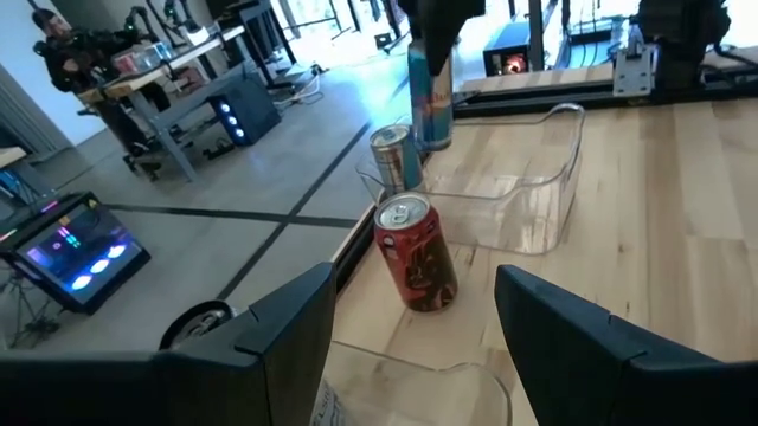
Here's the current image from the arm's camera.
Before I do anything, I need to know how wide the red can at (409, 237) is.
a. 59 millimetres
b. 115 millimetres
a
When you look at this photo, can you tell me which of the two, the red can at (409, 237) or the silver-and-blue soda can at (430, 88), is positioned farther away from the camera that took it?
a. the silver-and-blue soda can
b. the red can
a
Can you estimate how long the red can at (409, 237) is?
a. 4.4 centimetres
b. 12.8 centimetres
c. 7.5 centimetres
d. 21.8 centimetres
b
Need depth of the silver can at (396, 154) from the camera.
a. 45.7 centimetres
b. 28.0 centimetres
a
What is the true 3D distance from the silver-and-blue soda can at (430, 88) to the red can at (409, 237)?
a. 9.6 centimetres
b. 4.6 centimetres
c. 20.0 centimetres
c
